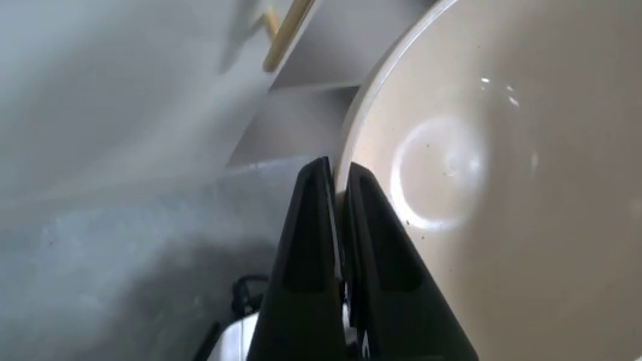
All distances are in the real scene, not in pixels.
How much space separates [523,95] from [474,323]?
9.4 centimetres

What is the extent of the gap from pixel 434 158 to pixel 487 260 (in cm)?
5.1

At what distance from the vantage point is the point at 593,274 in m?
0.157

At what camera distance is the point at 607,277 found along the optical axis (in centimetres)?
15.4

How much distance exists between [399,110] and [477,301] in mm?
86

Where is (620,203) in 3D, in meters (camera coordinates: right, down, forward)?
(0.118, 0.009, 0.156)

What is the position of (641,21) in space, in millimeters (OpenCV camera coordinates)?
(103, -51, 129)

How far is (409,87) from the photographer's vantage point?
143mm

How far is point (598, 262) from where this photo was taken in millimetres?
158

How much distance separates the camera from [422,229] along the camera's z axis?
166mm

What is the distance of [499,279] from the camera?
166mm

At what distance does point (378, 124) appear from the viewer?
143 mm

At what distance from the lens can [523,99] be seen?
0.161 m

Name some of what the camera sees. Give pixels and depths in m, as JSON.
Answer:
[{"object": "deep cream bowl", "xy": [523, 177], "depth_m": 0.170}]
